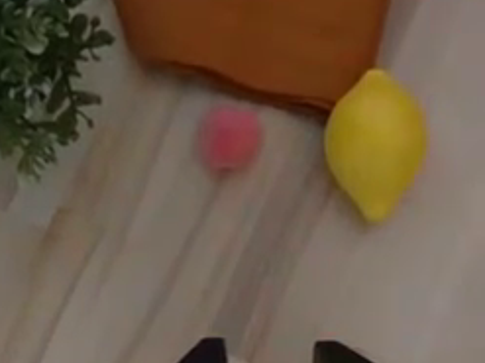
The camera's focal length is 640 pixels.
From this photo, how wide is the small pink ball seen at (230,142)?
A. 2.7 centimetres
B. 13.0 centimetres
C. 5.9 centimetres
A

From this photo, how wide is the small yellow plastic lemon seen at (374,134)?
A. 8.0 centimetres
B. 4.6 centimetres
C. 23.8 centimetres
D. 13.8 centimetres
B

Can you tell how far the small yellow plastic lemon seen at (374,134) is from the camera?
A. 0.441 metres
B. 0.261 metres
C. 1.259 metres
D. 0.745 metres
B

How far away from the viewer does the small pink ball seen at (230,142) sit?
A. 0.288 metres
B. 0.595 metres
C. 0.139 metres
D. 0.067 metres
A

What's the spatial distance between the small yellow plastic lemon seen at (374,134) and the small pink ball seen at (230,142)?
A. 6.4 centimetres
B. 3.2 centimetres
A

